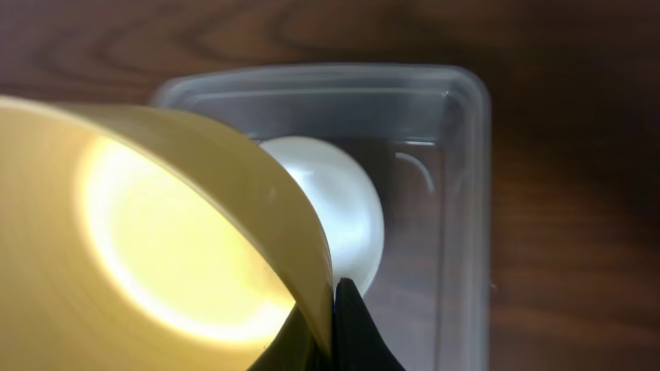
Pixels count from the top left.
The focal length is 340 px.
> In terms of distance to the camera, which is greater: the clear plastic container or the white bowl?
The clear plastic container.
